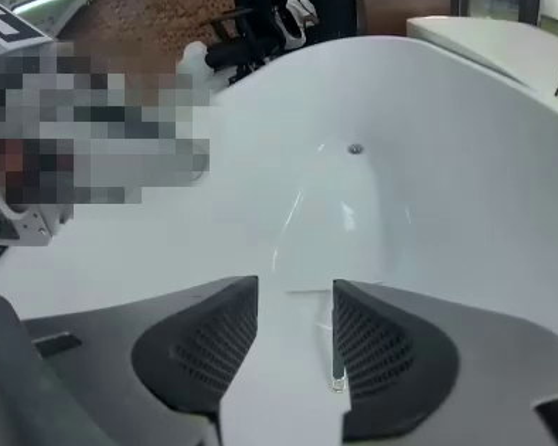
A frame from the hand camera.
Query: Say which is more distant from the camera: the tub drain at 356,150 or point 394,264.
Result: the tub drain at 356,150
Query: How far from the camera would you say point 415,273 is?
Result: approximately 45.9cm
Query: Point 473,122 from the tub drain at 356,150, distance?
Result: approximately 50.7cm
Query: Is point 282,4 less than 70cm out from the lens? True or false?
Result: false
